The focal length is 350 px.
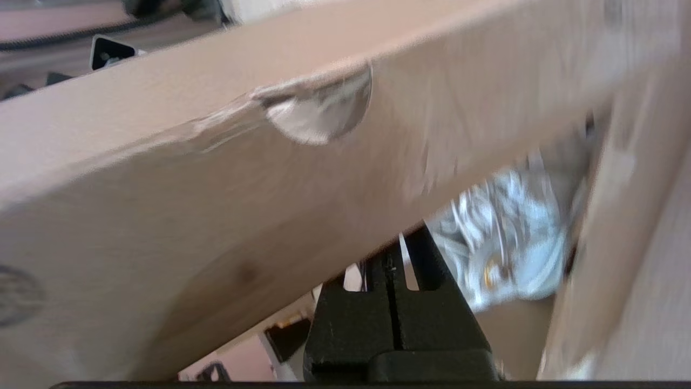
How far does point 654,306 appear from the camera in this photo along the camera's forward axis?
30.8 cm

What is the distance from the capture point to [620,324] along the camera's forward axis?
1.130ft

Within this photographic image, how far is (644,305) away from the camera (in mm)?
316

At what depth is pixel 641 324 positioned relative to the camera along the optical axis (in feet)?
1.068

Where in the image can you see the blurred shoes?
(507,254)

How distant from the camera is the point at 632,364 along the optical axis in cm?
34.8
